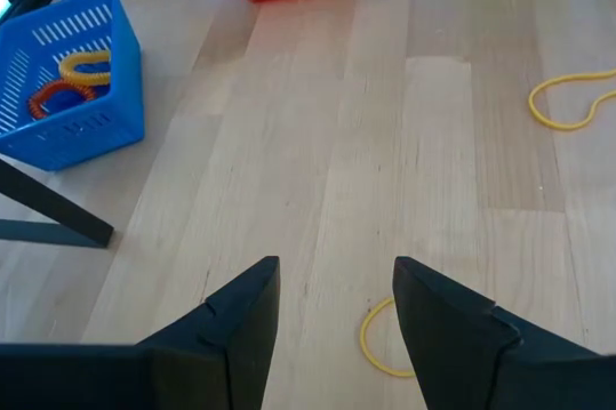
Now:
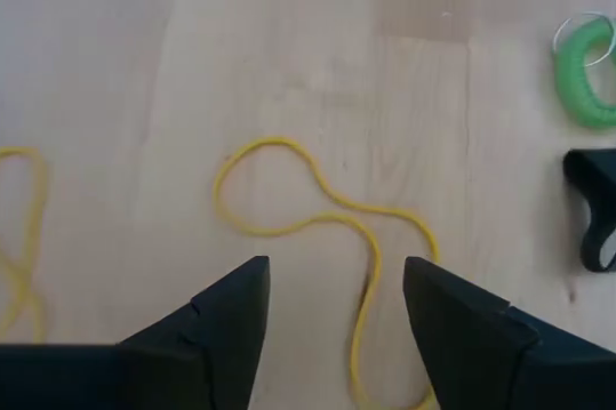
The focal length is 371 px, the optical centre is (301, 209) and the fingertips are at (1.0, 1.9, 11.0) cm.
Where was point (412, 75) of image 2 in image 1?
[516, 239]
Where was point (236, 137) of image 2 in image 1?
[374, 294]
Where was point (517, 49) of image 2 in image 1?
[613, 212]
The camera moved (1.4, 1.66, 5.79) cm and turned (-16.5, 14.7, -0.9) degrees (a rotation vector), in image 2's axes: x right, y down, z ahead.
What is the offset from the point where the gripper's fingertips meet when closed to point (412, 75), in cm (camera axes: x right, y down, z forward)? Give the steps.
Same point in image 1: (516, 239)
Lens distortion: small
Without the rotation = (516, 239) rotated by (16.5, -14.7, 0.9) degrees = (405, 135)
Parallax in y = 135 - 75 = 60 px
Pixels from centre = 135 - 209 = -74 px
Depth = (focal length * move down - pixels from centre * move ahead) / parallax = (371 * 1.66 - (-74) * 5.79) / 60 = (615.86 - (-428.46)) / 60 = 1044.32 / 60 = 17.4 cm
Right of the camera = (x - centre x) * depth / focal length = (412 - 301) * 17.4 / 371 = 5.2 cm
Down from the camera = (y - centre y) * depth / focal length = (75 - 209) * 17.4 / 371 = -6.3 cm
From the fingertips = (right, down, depth) - fingertips = (5.2, -6.3, 17.4) - (1.0, 1.9, 11.0) = (4.2, -8.2, 6.4) cm
Between the fingers? no
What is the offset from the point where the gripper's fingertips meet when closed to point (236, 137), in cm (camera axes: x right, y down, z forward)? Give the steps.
Same point in image 1: (374, 294)
Lens distortion: small
Without the rotation = (374, 294) rotated by (16.5, -14.7, 0.9) degrees = (276, 185)
Parallax in y = 185 - 137 = 48 px
Pixels from centre = 185 - 209 = -24 px
Depth = (focal length * move down - pixels from centre * move ahead) / parallax = (371 * 1.66 - (-24) * 5.79) / 48 = (615.86 - (-138.96)) / 48 = 754.82 / 48 = 15.7 cm
Right of the camera = (x - centre x) * depth / focal length = (236 - 301) * 15.7 / 371 = -2.8 cm
Down from the camera = (y - centre y) * depth / focal length = (137 - 209) * 15.7 / 371 = -3.0 cm
From the fingertips = (right, down, depth) - fingertips = (-2.8, -3.0, 15.7) - (1.0, 1.9, 11.0) = (-3.8, -4.9, 4.7) cm
Between the fingers? no
